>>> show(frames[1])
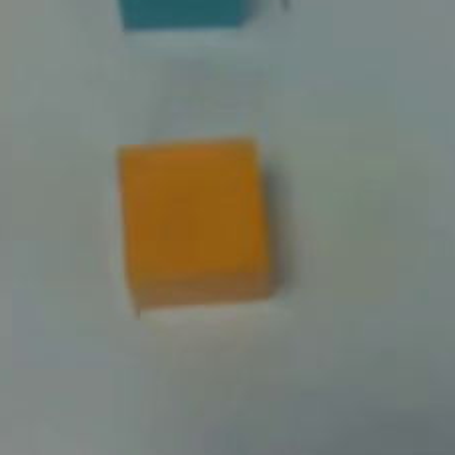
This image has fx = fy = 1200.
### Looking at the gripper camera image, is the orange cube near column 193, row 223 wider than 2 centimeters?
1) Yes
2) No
1)

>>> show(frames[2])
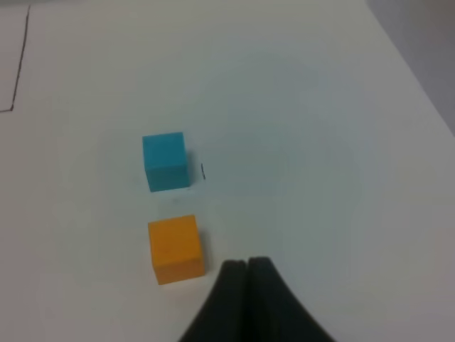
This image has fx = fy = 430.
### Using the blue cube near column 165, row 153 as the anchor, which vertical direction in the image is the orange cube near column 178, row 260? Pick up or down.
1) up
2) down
2)

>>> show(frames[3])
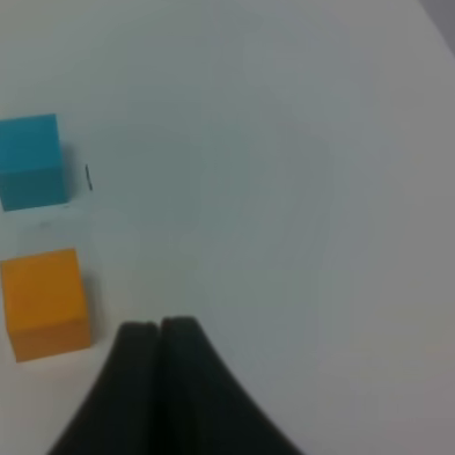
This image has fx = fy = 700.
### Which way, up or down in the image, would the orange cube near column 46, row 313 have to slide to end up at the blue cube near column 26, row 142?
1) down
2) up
2)

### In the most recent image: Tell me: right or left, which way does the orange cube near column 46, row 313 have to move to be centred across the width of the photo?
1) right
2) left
1)

